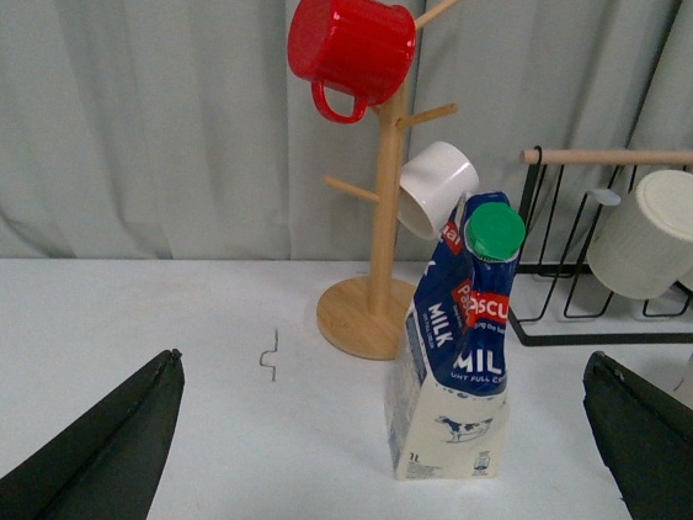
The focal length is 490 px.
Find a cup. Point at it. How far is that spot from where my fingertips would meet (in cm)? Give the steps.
Where the fingertips would meet: pixel (373, 355), depth ≈ 10.2 cm
Cup: pixel (350, 46), depth ≈ 31.8 cm
Ahead = object depth - fingertip depth = 31.8 - 10.2 = 21.6 cm
Right of the fingertips ≈ 0.4 cm
Down from the fingertips ≈ -15.5 cm
Straight-line distance = sqrt(ahead^2 + right^2 + down^2) = sqrt(21.6^2 + 0.4^2 + (-15.5)^2) = 26.6 cm
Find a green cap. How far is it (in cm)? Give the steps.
Position in the image: (495, 226)
Edge pixels: (467, 224), (525, 236)
Size in pixels = sqrt((525 - 467)^2 + (236 - 224)^2) = 59 px
Real size ≈ 3.0 cm
Depth = focal length * real size / size in pixels = 490 * 3.0 / 59 = 24.9 cm
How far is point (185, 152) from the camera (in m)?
0.499
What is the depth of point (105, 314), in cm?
51.9
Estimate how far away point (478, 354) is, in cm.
27.4
